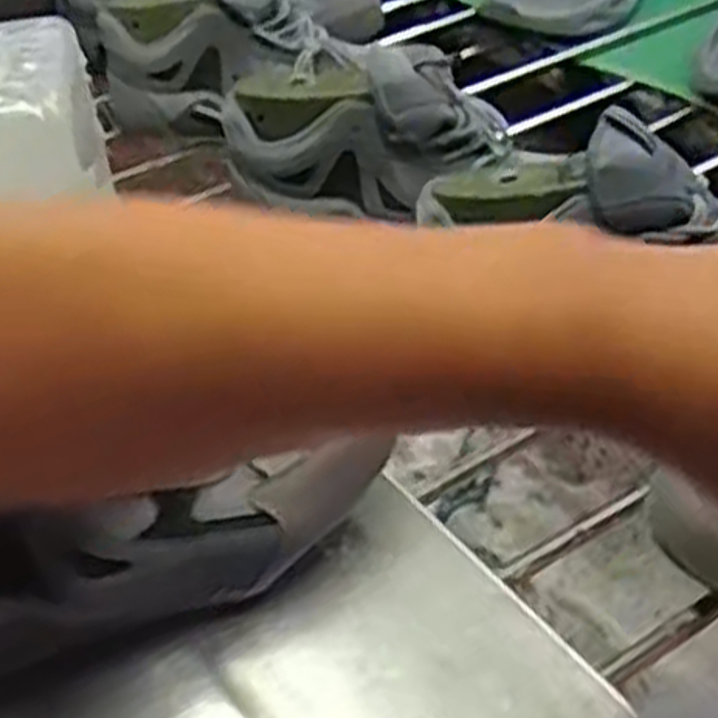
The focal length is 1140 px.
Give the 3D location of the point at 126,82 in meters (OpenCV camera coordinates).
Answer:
(-0.191, -0.227, 0.922)

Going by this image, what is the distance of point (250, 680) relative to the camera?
0.501m

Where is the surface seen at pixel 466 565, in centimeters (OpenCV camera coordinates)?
(4.9, 9.4, 53.3)

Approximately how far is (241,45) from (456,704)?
58.6cm

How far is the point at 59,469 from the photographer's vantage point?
1.097 ft

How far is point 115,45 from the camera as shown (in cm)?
91.8

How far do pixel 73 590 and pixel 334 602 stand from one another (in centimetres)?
11.8

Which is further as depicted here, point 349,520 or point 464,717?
point 349,520

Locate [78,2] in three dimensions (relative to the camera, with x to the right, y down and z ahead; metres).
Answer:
(-0.264, -0.335, 1.048)

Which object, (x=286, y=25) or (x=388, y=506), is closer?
(x=388, y=506)

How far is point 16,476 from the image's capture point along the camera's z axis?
0.333 metres

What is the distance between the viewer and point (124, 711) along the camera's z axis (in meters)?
0.496

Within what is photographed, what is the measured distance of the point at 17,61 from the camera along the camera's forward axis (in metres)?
0.631

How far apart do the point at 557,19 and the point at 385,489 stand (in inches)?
25.53

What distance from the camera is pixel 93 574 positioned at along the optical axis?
19.32 inches

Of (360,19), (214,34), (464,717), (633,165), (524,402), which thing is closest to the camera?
(524,402)

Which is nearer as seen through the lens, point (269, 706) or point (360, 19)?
point (269, 706)

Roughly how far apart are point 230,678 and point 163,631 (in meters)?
0.045

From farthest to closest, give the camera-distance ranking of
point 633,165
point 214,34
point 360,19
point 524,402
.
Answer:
point 360,19
point 214,34
point 633,165
point 524,402

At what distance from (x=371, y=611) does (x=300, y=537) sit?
1.82 inches

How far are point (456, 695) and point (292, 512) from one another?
0.105 metres

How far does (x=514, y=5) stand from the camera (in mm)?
1062

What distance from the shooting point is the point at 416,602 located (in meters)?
0.525
